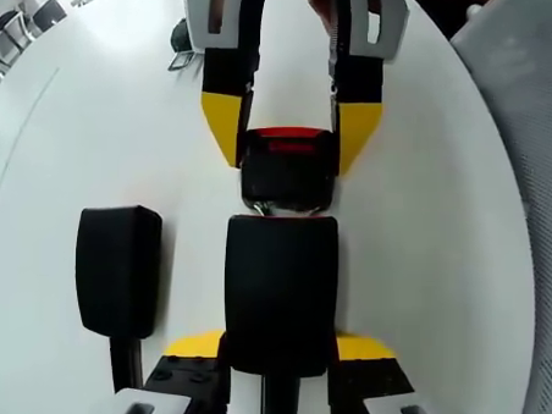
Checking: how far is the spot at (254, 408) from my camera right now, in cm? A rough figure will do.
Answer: 11
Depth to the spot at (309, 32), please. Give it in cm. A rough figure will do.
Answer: 21
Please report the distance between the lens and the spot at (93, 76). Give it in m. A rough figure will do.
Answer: 0.22
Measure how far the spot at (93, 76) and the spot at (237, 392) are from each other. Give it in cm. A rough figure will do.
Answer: 34
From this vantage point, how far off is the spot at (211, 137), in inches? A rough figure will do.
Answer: 7
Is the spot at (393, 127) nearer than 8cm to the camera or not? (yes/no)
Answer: No.
